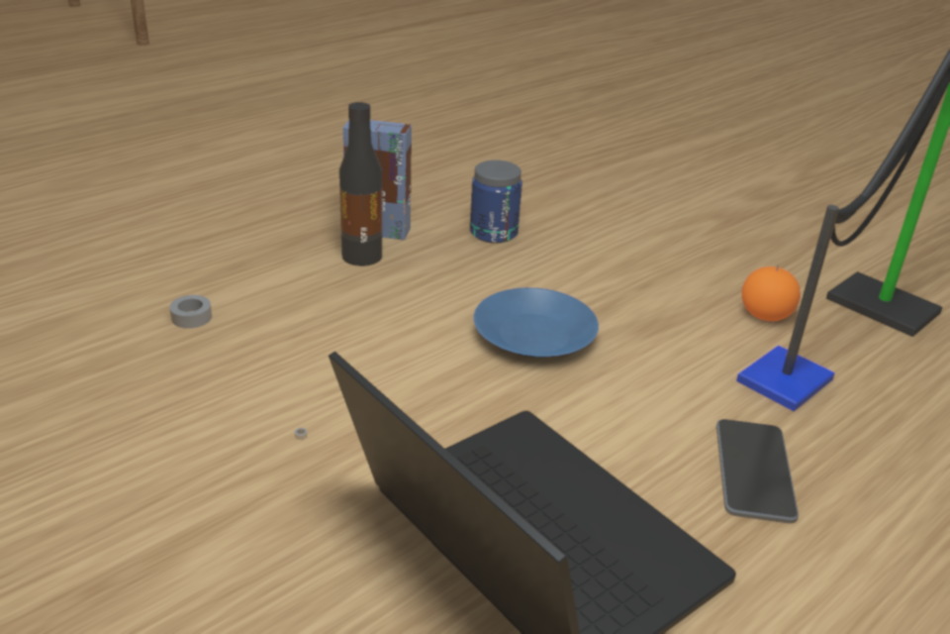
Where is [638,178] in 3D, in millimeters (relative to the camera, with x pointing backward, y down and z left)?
(-1684, -245, -291)

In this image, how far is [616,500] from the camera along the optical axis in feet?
3.20

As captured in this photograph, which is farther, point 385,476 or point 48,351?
point 48,351

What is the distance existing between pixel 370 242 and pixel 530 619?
2.290 feet

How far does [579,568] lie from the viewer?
896mm

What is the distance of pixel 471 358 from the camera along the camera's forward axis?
119.7 centimetres

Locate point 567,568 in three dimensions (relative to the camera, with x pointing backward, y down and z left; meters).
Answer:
(-0.675, 0.178, -0.066)

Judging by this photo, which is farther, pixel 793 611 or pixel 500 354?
pixel 500 354

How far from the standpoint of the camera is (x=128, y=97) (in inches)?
74.65

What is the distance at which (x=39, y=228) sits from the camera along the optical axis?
4.679 feet

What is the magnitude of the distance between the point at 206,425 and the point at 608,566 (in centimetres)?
47.1

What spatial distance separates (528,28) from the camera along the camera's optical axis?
8.017 feet

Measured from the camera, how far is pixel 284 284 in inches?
52.11

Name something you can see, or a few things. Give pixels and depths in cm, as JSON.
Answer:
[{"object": "jar", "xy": [496, 201], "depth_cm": 141.0}]

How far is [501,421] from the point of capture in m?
1.07

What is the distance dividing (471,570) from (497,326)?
0.44 m

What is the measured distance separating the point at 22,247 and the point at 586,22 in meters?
1.63

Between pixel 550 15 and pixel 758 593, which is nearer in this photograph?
pixel 758 593
